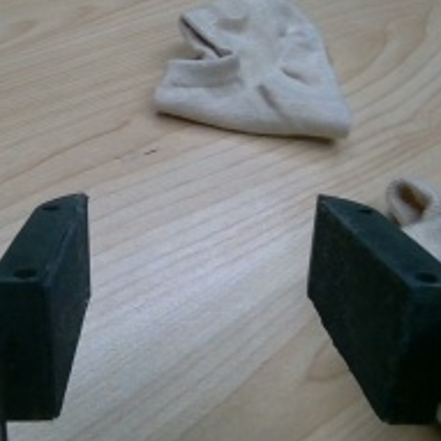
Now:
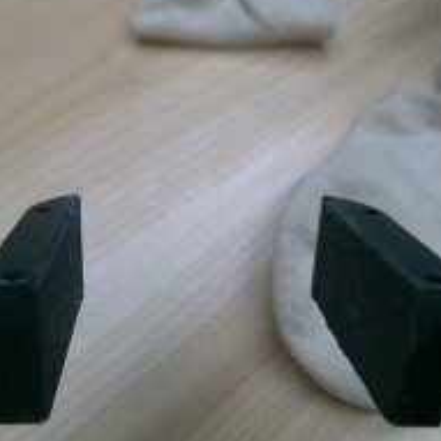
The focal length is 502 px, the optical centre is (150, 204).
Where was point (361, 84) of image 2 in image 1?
[370, 185]
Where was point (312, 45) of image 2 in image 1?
[324, 142]
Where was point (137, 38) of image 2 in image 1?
[158, 110]
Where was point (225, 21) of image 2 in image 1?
[245, 107]
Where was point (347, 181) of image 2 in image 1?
hidden
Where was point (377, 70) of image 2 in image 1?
[385, 173]
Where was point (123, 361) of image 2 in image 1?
out of view
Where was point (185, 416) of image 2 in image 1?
out of view
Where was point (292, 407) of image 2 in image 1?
out of view
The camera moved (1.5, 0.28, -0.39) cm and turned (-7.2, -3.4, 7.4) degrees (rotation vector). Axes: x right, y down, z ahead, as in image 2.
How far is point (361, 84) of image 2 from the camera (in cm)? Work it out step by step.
Match in image 1: (370, 185)
Lens distortion: small
Corrected for the turn = (370, 185) rotated by (7.2, 3.4, -7.4) degrees = (402, 88)
Disparity in x = 402 − 361 = 41 px
Pixels from centre = 402 − 150 = 252 px
Depth = (focal length × move right − pixels from centre × move ahead) / disparity = (502 × 1.5 − 252 × (-0.39)) / 41 = (753 − (-98.28)) / 41 = 851.28 / 41 = 20.8 cm
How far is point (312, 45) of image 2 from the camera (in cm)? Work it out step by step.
Match in image 1: (324, 142)
Lens distortion: small
Corrected for the turn = (324, 142) rotated by (7.2, 3.4, -7.4) degrees = (349, 49)
Disparity in x = 349 − 312 = 37 px
Pixels from centre = 349 − 150 = 199 px
Depth = (focal length × move right − pixels from centre × move ahead) / disparity = (502 × 1.5 − 199 × (-0.39)) / 37 = (753 − (-77.61)) / 37 = 830.61 / 37 = 22.4 cm
